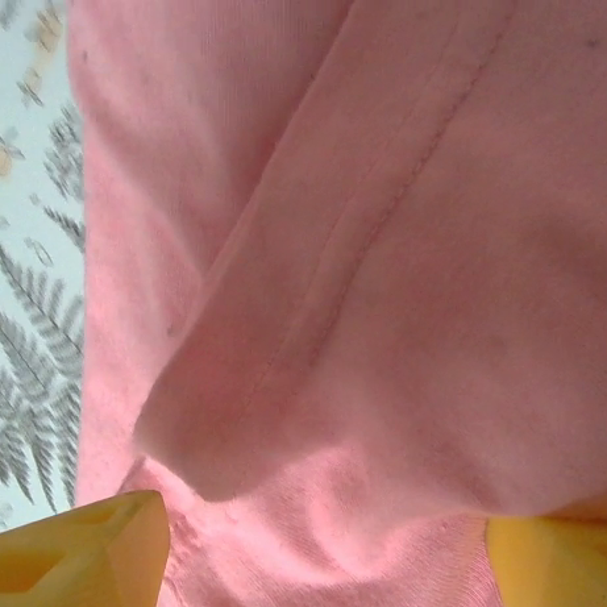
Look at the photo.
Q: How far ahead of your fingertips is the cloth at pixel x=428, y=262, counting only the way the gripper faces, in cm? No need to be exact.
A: 2cm
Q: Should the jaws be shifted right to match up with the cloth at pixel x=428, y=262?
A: yep
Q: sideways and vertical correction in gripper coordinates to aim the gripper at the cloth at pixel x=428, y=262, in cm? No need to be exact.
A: right: 2cm; up: 4cm
